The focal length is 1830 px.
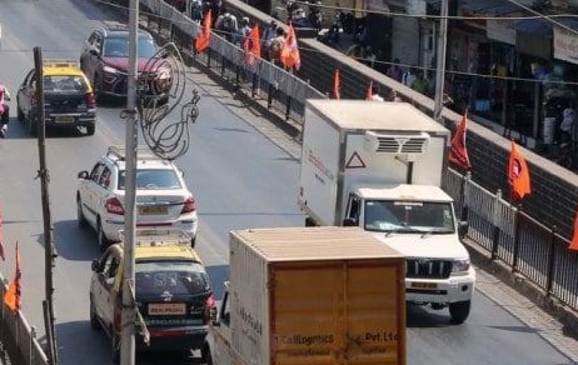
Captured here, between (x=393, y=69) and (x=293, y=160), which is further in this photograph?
(x=393, y=69)

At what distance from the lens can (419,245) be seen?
26.5 meters

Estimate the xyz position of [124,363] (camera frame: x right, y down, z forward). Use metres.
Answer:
(-1.68, 1.85, 18.72)

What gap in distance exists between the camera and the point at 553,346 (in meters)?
26.2

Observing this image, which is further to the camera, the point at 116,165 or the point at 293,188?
the point at 293,188

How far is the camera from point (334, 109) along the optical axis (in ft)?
96.6

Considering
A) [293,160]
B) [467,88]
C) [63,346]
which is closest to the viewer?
[63,346]

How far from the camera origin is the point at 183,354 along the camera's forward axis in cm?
2510

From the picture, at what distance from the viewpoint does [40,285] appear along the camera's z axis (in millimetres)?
28057

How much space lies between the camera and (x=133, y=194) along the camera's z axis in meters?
19.5

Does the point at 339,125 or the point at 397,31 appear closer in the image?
the point at 339,125

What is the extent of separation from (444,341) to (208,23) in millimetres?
20196

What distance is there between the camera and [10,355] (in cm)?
2454

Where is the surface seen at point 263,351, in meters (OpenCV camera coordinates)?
(-0.29, 1.91, 20.71)

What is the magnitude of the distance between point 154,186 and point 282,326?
8845 mm

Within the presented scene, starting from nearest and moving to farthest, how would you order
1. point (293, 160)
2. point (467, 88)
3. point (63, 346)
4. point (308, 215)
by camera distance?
point (63, 346) → point (308, 215) → point (293, 160) → point (467, 88)

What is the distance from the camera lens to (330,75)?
41.1 metres

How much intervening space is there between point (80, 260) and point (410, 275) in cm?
583

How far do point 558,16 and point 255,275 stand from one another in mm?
21795

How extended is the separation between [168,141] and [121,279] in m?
16.1

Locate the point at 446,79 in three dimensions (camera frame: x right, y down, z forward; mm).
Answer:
(4054, -2669, 47334)

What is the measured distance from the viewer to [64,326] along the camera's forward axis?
85.4 feet

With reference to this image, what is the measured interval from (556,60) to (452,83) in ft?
14.9
